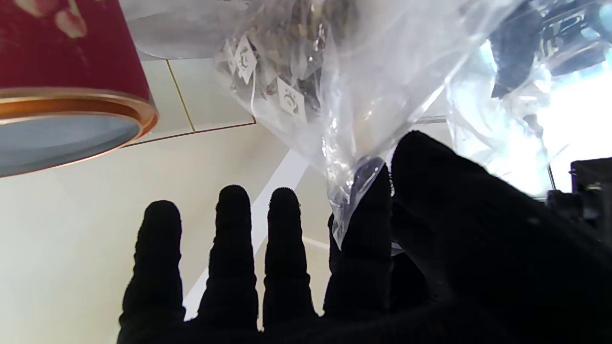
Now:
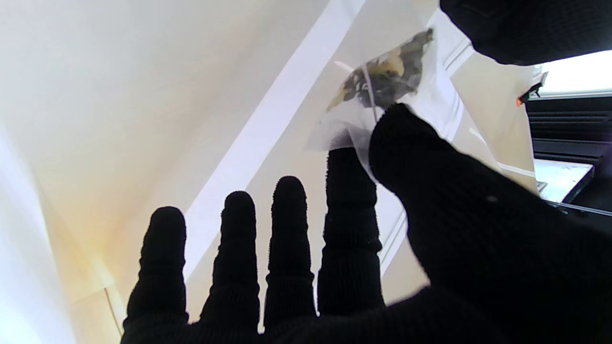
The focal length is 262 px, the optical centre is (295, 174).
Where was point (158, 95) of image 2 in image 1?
[80, 282]
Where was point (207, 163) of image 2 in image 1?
out of view
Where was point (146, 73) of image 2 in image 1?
[72, 259]
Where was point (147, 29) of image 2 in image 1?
[83, 214]
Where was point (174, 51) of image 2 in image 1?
[109, 234]
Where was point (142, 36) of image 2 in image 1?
[76, 222]
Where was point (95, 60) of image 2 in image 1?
[16, 251]
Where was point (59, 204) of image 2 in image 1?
out of view
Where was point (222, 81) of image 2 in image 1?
hidden
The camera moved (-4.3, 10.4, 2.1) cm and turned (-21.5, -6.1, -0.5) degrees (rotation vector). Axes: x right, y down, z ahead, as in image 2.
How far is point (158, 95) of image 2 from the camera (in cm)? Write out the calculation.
Same point in image 1: (80, 282)
Lens distortion: small
With the camera's turn undone = (80, 282) rotated by (21.5, 6.1, 0.5) degrees = (136, 173)
Shift in y = 173 − 95 = 78 px
Pixels from centre = 173 − 174 = -1 px
Depth = (focal length × move down − pixels from centre × move ahead) / shift = (262 × 10.4 − (-1) × 2.1) / 78 = (2724.8 − (-2.1)) / 78 = 2726.9 / 78 = 35.0 cm
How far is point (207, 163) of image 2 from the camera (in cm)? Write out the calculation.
Same point in image 1: out of view, so can't triangulate
Depth ≈ 37.1 cm
